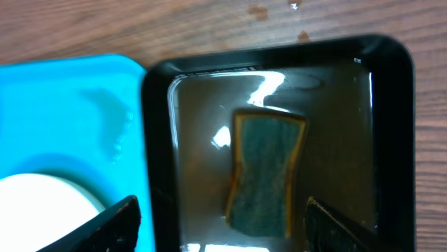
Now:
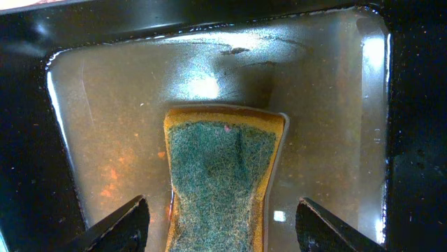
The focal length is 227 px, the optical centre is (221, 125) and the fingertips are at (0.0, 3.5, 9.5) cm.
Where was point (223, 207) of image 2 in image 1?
[269, 167]
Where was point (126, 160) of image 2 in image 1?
[206, 143]
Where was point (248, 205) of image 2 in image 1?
[284, 169]
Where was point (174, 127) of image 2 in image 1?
[244, 119]
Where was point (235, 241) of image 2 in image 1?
[275, 191]
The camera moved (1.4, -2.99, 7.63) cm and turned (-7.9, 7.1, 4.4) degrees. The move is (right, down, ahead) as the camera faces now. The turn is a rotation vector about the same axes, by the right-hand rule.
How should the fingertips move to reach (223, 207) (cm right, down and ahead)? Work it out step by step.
Same point in image 1: (269, 167)
Lens distortion: small
With the camera's turn undone = (269, 167) rotated by (7.9, -7.1, -4.4) degrees = (242, 132)
Disparity in y = 132 - 207 = -75 px
Pixels from centre = 132 - 125 = 7 px
Depth = (focal length * move down - pixels from centre * move ahead) / disparity = (227 * (-2.99) - 7 * 7.63) / (-75) = (-678.73 - 53.41) / (-75) = -732.14 / (-75) = 9.8 cm
Right of the camera = (x - centre x) * depth / focal length = (223 - 221) * 9.8 / 227 = 0.1 cm
Down from the camera = (y - centre y) * depth / focal length = (207 - 125) * 9.8 / 227 = 3.5 cm
Offset = (right, down, depth) - fingertips = (0.1, 3.5, 9.8) - (0.0, 3.5, 9.5) = (0.1, 0.0, 0.3) cm
Between the fingers? yes
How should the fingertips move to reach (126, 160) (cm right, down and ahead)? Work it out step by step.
Same point in image 1: (206, 143)
Lens distortion: small
With the camera's turn undone = (206, 143) rotated by (7.9, -7.1, -4.4) degrees = (178, 114)
Disparity in x = 178 - 126 = 52 px
Pixels from centre = 178 - 221 = -43 px
Depth = (focal length * move right - pixels from centre * move ahead) / disparity = (227 * 1.4 - (-43) * 7.63) / 52 = (317.8 - (-328.09)) / 52 = 645.89 / 52 = 12.4 cm
Right of the camera = (x - centre x) * depth / focal length = (126 - 221) * 12.4 / 227 = -5.2 cm
Down from the camera = (y - centre y) * depth / focal length = (160 - 125) * 12.4 / 227 = 1.9 cm
Offset = (right, down, depth) - fingertips = (-5.2, 1.9, 12.4) - (0.0, 3.5, 9.5) = (-5.2, -1.6, 2.9) cm
Between the fingers? no
